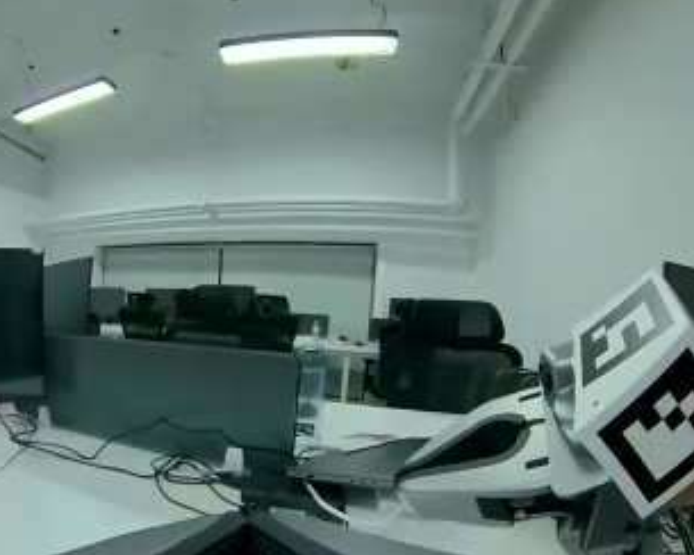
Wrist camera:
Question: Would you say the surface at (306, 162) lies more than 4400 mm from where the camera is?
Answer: no

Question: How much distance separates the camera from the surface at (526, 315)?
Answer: 251.1 cm

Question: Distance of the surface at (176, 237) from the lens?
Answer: 364.1 cm

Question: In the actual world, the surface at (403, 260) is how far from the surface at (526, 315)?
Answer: 138.3 cm

